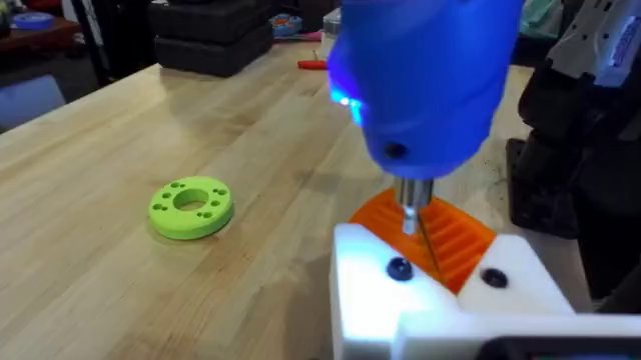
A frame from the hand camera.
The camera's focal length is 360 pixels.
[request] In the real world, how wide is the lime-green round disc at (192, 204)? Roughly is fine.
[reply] Approximately 8 cm.
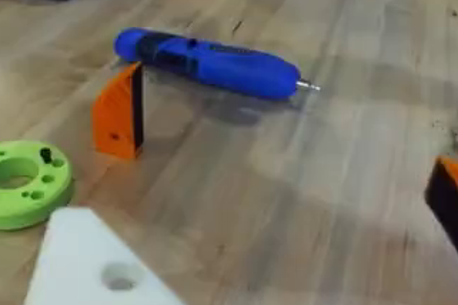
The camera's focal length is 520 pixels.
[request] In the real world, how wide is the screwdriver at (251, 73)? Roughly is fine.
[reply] Approximately 4 cm.
